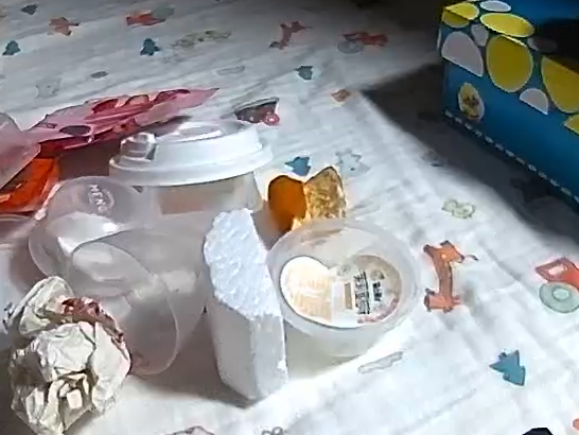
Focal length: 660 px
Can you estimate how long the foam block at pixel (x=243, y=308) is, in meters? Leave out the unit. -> 0.078
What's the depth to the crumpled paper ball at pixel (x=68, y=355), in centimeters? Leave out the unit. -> 24.5
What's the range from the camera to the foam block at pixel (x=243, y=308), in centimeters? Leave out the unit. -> 23.8
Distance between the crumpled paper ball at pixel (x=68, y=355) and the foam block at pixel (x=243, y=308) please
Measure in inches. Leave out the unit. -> 2.8
